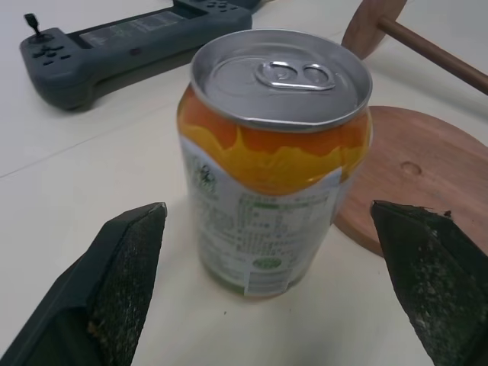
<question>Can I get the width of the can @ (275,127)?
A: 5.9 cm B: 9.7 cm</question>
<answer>A</answer>
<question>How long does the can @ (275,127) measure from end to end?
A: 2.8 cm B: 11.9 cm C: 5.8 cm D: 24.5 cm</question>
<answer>B</answer>
